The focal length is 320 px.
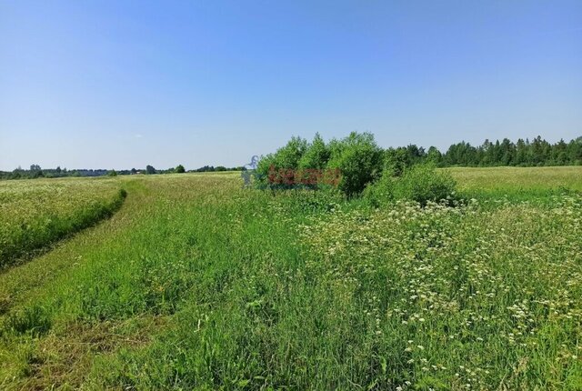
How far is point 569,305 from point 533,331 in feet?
4.52

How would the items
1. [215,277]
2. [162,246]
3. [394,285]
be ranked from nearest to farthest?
[394,285]
[215,277]
[162,246]

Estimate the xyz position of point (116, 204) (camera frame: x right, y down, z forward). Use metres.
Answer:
(-12.09, 0.60, 22.52)

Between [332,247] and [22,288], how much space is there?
6620 millimetres

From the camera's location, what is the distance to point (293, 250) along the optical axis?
696cm

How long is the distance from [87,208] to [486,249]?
18069 millimetres

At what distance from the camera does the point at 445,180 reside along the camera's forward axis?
13.1 metres

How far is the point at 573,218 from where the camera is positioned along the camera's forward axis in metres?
8.53

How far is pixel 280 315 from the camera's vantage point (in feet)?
14.5

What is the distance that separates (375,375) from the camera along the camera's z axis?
11.5 ft

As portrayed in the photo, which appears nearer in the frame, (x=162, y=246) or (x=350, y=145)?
(x=162, y=246)

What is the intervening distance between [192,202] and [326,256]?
36.7 ft

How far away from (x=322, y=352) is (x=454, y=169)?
2398 inches

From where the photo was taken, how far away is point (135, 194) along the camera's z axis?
31.7 meters

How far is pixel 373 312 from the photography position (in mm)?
4367

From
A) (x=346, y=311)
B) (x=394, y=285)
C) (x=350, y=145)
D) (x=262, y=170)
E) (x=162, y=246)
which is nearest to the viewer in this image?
(x=346, y=311)

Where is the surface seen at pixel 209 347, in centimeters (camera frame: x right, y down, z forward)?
(-94, 176, 376)

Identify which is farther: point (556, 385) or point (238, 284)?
point (238, 284)

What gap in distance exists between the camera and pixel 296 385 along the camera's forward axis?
3.38 m

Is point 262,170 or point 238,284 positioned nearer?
point 238,284

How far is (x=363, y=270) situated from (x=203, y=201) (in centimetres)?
1162

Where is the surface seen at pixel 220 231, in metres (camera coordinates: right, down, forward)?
(-2.04, 1.04, 9.38)

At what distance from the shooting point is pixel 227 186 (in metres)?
24.8
